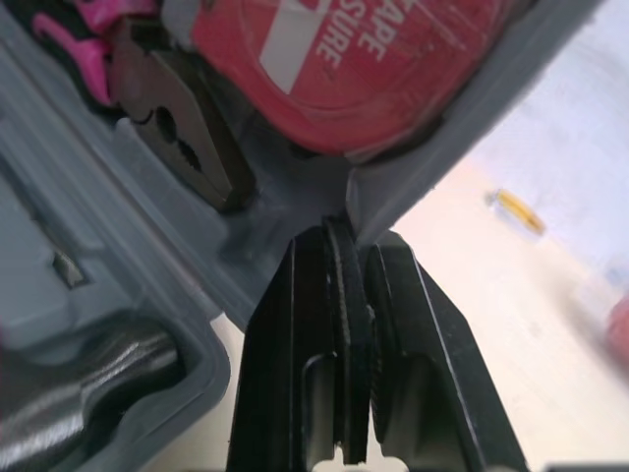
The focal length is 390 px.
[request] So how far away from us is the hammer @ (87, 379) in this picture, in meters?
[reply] The depth is 0.080 meters.
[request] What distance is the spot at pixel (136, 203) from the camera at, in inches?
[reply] That's 4.4 inches.
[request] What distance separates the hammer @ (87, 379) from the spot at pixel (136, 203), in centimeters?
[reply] ~5.0 centimeters
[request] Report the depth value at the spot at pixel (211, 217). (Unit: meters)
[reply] That's 0.103 meters.
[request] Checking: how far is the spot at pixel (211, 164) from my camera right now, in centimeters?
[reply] Approximately 9.8 centimeters.
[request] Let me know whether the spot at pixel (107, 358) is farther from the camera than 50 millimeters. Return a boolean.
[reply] true
